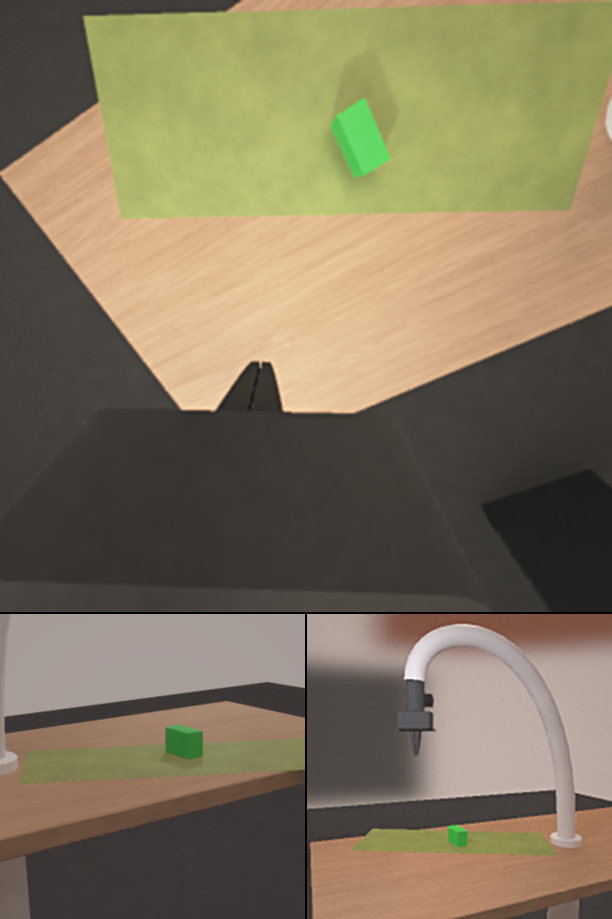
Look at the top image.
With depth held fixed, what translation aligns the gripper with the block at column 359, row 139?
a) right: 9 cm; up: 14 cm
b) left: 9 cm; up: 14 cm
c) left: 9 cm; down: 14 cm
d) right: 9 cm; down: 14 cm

a)

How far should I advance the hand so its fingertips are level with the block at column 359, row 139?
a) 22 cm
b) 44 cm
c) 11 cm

a)

